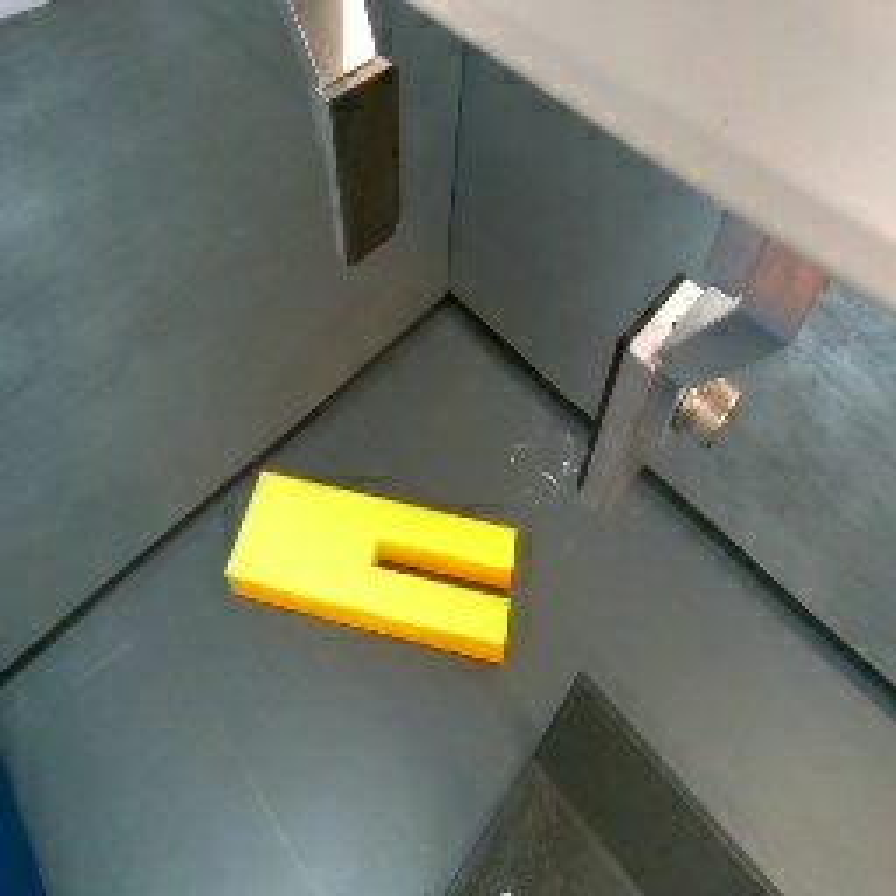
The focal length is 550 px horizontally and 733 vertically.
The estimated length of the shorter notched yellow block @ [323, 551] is 0.134 metres.
